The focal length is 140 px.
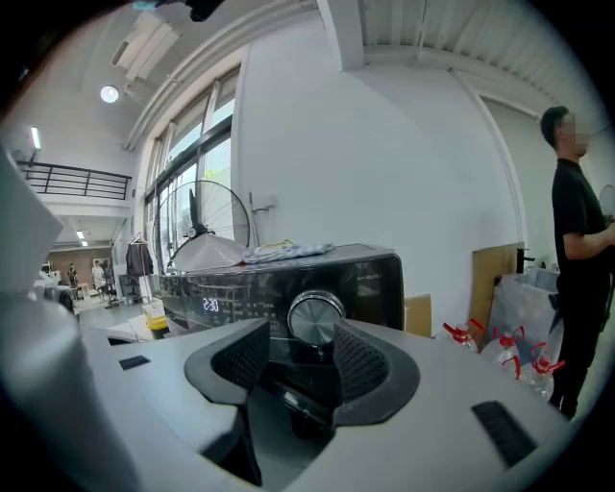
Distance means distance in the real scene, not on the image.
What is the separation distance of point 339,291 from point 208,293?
21.1 centimetres

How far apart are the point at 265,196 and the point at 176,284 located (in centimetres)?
86.0

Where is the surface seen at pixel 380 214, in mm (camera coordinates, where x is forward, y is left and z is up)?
(798, -435, 184)

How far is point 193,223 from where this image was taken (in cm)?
81.1

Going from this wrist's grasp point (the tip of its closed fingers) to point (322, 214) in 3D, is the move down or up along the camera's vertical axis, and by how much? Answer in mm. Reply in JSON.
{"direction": "up", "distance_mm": 248}

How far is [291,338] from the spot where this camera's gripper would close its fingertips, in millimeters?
92

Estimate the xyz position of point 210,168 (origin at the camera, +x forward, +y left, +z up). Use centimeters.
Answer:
(153.2, 121.0, 98.3)

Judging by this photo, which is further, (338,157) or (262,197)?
(262,197)

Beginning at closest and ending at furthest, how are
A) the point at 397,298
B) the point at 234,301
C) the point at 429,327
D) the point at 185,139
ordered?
the point at 397,298 < the point at 234,301 < the point at 429,327 < the point at 185,139

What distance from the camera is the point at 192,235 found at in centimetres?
77.5

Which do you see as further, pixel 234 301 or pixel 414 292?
pixel 414 292

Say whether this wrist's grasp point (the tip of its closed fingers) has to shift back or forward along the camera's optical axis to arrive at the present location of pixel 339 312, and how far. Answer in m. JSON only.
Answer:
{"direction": "forward", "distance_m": 0.038}

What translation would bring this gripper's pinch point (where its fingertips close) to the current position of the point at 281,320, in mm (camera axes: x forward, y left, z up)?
(67, 25, -42)

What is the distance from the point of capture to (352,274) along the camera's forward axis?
6.15 inches

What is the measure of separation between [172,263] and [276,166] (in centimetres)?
92.2

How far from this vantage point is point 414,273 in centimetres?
75.5

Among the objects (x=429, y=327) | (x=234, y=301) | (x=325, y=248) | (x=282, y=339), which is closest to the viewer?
(x=282, y=339)

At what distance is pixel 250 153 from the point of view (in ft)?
3.348

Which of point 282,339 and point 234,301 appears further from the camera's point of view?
point 234,301

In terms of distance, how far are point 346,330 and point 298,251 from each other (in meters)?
0.238

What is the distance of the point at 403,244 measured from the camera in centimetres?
76.9

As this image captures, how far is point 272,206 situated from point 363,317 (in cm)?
95.9

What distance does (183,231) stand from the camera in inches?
67.52

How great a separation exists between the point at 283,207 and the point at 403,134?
0.950 meters

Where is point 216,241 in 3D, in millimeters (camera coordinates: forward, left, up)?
(334, 226, 11)

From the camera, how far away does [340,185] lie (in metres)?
0.852

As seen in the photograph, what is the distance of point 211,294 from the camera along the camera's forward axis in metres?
0.209
